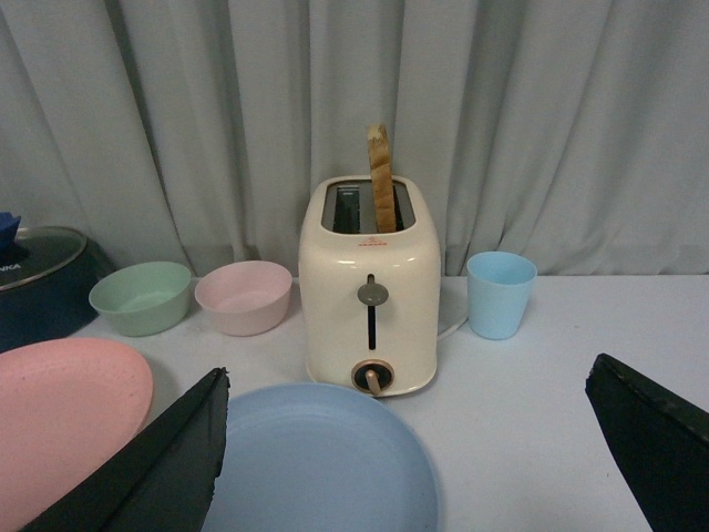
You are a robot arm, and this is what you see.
Which way would a fan aimed from the blue cup at the toaster push the air, left or right as seen by the camera?
Answer: Left
If I drag the toaster straight toward the blue cup, which way does it move in the image, right or left?
Answer: Right
